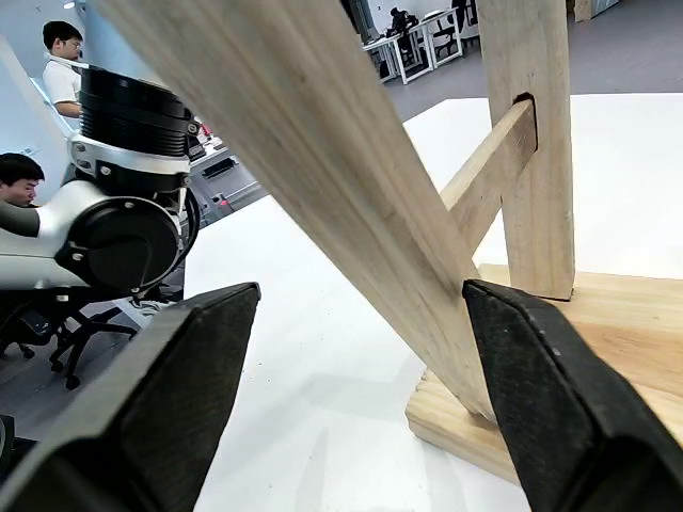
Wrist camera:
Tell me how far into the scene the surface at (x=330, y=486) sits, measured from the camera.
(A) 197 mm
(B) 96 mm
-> (A)
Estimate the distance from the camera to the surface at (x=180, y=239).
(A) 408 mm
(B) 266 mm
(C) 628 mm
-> (B)
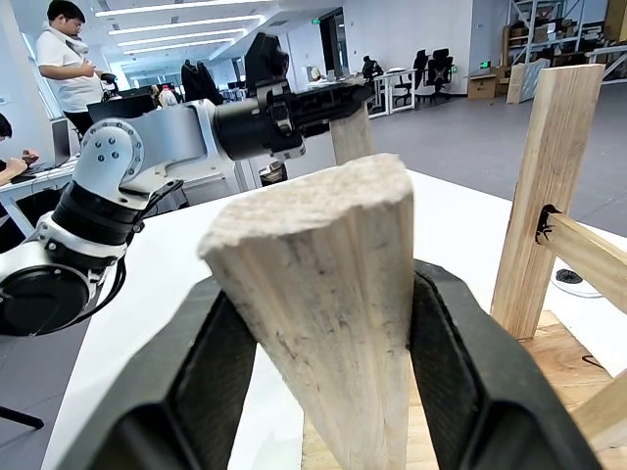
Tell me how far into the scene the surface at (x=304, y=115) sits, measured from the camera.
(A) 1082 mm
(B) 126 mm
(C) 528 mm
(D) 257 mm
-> (D)
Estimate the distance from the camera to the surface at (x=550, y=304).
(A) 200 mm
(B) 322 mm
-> (B)
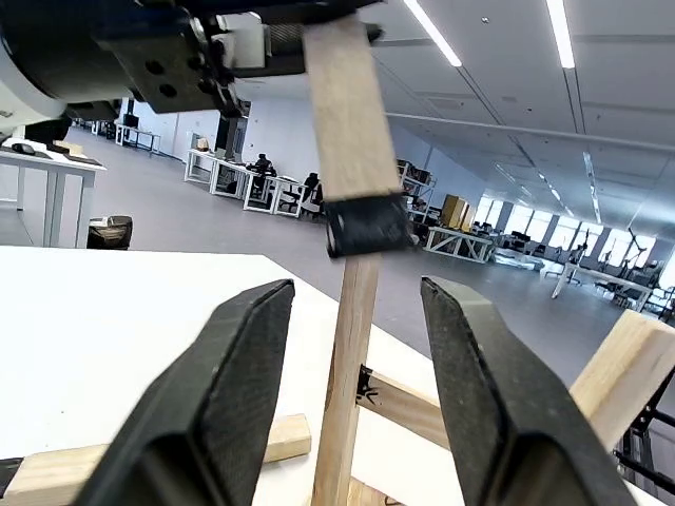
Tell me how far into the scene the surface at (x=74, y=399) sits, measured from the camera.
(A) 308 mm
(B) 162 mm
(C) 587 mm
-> (A)
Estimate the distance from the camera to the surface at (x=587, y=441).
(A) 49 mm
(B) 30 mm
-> (A)
